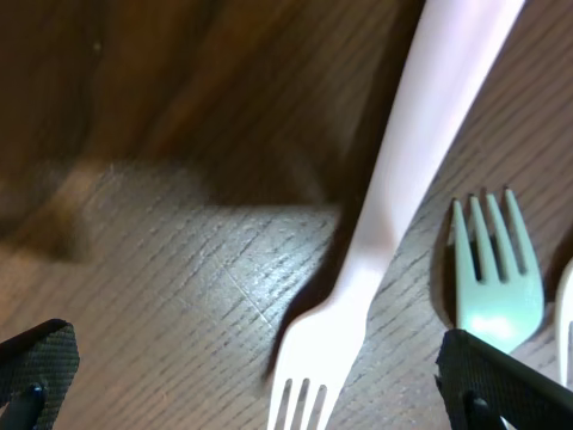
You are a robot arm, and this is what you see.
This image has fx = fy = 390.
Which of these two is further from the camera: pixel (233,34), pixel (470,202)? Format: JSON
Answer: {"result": "pixel (470,202)"}
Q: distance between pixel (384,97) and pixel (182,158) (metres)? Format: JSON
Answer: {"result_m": 0.056}
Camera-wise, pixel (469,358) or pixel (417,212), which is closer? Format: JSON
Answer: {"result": "pixel (469,358)"}
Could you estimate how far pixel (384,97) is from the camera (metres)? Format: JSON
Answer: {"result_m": 0.104}
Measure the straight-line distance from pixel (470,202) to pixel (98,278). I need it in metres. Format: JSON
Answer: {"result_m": 0.113}
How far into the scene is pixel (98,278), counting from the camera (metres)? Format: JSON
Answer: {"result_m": 0.113}
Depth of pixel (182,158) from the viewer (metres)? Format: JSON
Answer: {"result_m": 0.103}
